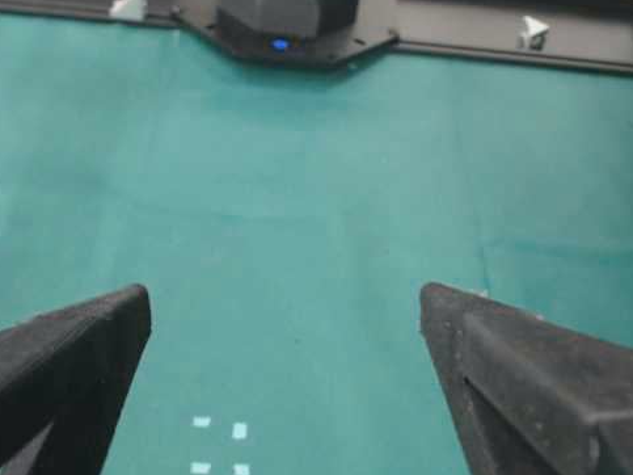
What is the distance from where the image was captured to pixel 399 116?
67.7cm

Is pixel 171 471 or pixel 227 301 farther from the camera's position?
pixel 227 301

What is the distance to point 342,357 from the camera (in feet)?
1.604

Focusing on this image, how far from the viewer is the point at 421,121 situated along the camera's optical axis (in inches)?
26.63

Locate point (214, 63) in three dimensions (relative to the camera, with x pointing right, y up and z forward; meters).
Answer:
(-0.083, 0.141, 0.698)

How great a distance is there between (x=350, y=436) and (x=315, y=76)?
34.7 centimetres

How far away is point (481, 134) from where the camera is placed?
2.210 feet

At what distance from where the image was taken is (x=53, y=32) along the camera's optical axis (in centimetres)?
69.9

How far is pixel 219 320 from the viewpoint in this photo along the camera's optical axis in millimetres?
496

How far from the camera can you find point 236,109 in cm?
65.5

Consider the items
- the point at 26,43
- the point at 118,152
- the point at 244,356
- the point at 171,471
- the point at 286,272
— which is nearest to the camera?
the point at 171,471

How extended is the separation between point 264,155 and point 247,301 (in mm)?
144

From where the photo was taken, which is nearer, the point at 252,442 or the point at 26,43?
the point at 252,442

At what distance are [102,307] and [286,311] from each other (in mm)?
378

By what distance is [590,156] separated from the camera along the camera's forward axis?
0.673 metres

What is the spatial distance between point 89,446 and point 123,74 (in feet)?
1.892

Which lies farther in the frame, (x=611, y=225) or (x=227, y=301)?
(x=611, y=225)

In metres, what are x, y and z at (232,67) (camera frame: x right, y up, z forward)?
(-0.068, 0.137, 0.696)

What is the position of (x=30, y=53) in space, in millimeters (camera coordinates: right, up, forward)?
(-225, 145, 672)

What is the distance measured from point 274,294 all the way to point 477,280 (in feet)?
0.440

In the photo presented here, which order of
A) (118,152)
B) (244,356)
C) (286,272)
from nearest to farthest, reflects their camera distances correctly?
(244,356)
(286,272)
(118,152)

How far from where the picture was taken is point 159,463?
1.377 feet

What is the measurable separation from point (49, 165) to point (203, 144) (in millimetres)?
109
